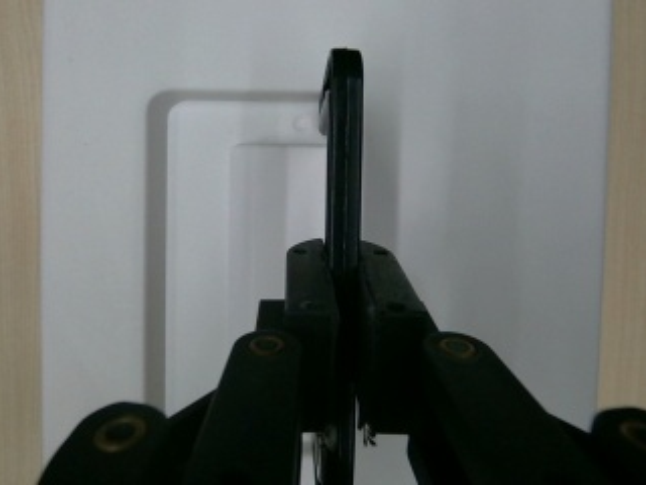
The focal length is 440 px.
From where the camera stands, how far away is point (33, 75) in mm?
272

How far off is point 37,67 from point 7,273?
0.454ft

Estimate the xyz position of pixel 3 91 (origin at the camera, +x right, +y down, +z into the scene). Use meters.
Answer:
(-0.209, -0.099, 0.271)

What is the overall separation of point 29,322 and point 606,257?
41.4cm

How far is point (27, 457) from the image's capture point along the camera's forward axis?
0.293m

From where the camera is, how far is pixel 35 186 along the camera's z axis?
0.278 meters

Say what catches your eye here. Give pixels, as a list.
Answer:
- white lid (471, 182)
- handle (344, 142)

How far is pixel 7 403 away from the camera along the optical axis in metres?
0.287

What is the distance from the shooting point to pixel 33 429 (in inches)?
11.48

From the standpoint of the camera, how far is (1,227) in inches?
10.92

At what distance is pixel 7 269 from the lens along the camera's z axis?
280 mm

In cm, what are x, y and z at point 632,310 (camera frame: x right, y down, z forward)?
(22.6, 5.0, 33.6)

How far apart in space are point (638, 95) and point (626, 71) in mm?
19

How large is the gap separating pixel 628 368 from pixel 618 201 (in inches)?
4.92

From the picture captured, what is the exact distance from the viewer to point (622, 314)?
33.6 cm
